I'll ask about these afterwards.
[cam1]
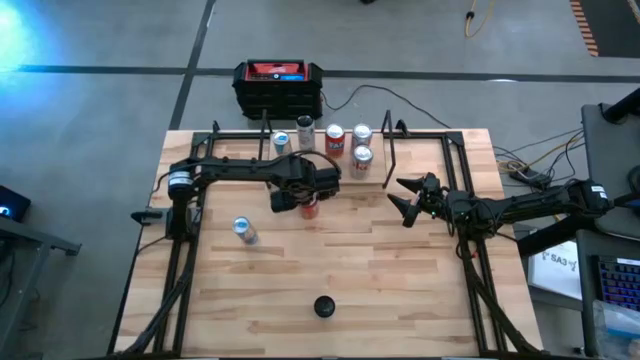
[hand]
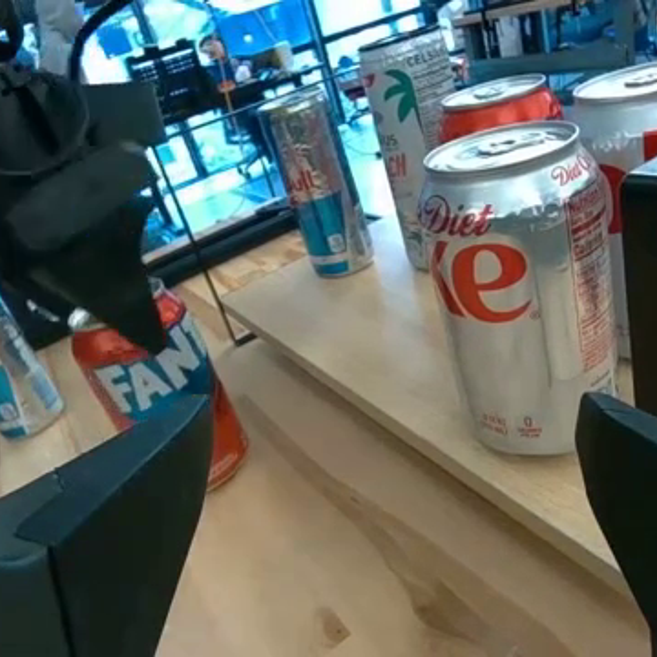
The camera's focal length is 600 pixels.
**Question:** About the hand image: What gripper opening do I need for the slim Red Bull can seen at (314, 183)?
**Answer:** roughly 1.7 inches

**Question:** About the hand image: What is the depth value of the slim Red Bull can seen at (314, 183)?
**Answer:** roughly 17.4 inches

